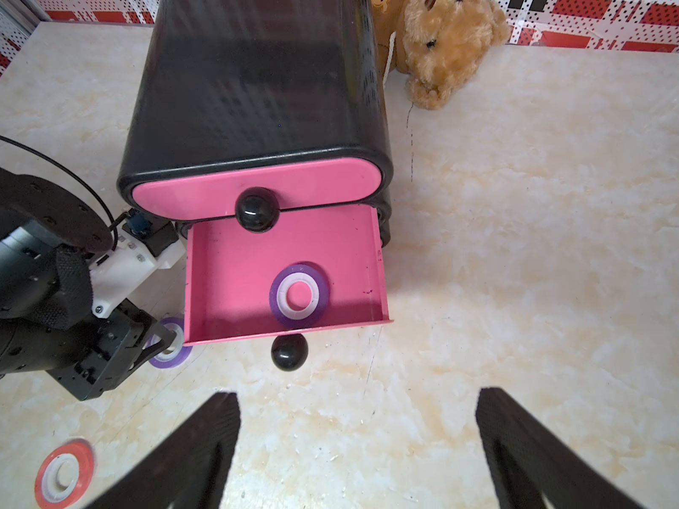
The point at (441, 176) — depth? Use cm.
37.5
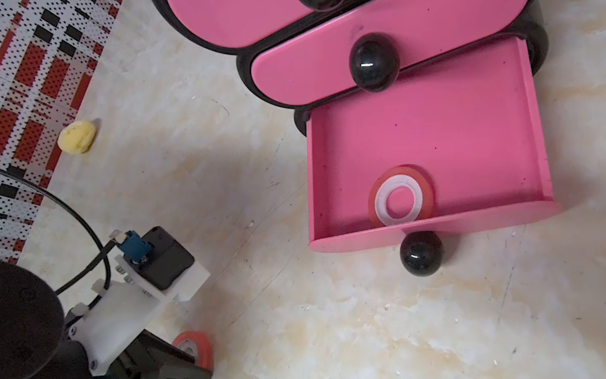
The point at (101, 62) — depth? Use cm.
74.1
